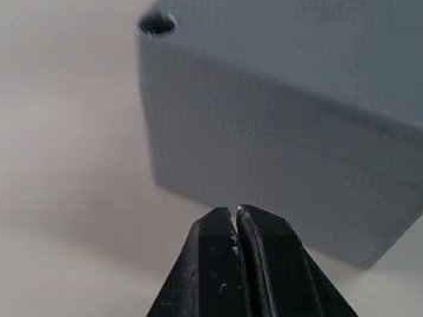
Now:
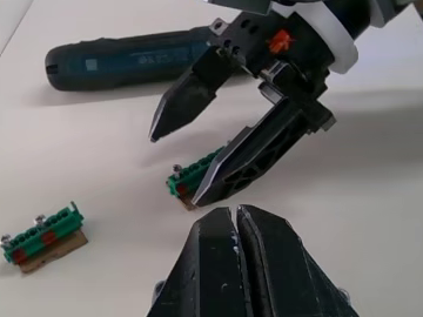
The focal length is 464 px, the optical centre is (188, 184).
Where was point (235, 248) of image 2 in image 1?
on the gripper
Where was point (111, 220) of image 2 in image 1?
out of view
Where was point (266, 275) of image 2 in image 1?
on the gripper
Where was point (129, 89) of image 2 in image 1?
out of view
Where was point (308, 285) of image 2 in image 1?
on the gripper
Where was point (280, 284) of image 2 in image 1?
on the gripper
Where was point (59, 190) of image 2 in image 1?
out of view
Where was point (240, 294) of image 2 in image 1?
on the gripper
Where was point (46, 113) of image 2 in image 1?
out of view
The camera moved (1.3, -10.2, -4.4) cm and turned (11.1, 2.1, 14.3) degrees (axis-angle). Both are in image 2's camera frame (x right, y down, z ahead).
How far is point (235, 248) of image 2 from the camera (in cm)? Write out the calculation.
In image 1: it moves with the camera, so can't triangulate
Depth by eye ≈ 7.5 cm
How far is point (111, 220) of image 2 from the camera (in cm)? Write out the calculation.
In image 1: out of view, so can't triangulate
Depth by eye ≈ 29.1 cm
